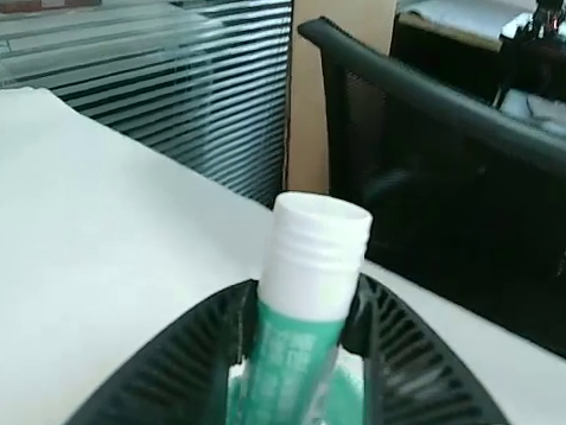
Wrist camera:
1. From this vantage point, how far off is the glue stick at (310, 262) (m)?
0.120 meters
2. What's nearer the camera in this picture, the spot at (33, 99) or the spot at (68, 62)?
the spot at (33, 99)
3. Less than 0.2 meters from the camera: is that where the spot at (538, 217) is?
nope
